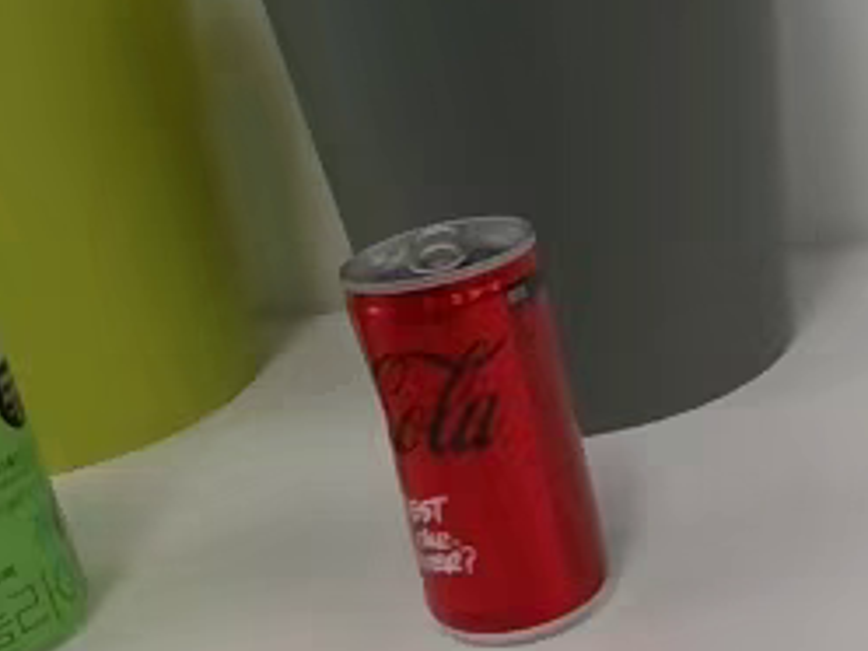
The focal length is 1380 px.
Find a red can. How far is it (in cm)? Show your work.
Location: (463, 358)
Endpoints: (431, 230), (527, 635)
Span in the image = √((527 − 431)² + (635 − 230)²) = 416 px
Real span ≈ 11.1 cm
Depth = focal length × real span / span in the image = 1380 × 11.1 / 416 = 36.8 cm
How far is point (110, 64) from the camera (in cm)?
54.2
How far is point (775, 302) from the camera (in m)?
0.508
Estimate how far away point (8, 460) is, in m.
0.410
